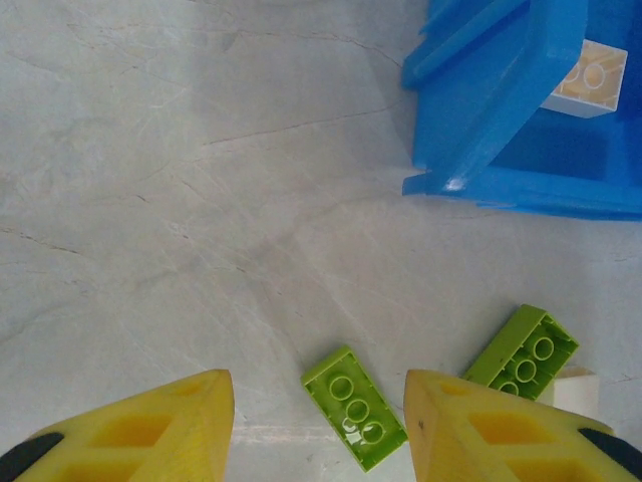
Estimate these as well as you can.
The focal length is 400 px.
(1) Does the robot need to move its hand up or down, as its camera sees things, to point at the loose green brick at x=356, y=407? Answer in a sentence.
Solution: Move the hand down.
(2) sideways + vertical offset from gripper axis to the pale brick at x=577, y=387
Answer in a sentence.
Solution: The alignment correction needed for the pale brick at x=577, y=387 in the end effector's frame is 15.5 cm to the right and 10.6 cm down.
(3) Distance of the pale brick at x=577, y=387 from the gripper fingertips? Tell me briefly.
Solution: Something like 21.3 cm.
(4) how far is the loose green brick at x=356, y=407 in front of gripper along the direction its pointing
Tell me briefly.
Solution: Roughly 8.2 cm.
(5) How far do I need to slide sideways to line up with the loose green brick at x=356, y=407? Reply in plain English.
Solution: For the loose green brick at x=356, y=407: 2.2 cm to the right.
